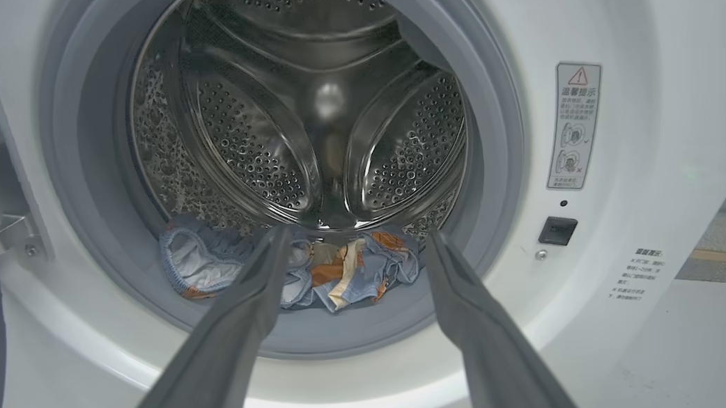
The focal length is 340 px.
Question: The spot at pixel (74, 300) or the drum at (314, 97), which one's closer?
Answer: The spot at pixel (74, 300) is closer.

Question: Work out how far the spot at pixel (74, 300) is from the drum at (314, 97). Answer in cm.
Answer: The distance is about 39.0 centimeters.

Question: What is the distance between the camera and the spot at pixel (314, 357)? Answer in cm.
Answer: The depth is 32.1 centimeters.

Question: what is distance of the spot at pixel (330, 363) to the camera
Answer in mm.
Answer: About 330 millimeters.

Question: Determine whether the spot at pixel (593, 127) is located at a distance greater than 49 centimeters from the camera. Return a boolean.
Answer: false

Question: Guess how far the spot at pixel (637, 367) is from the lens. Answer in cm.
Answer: 73.8 centimeters.

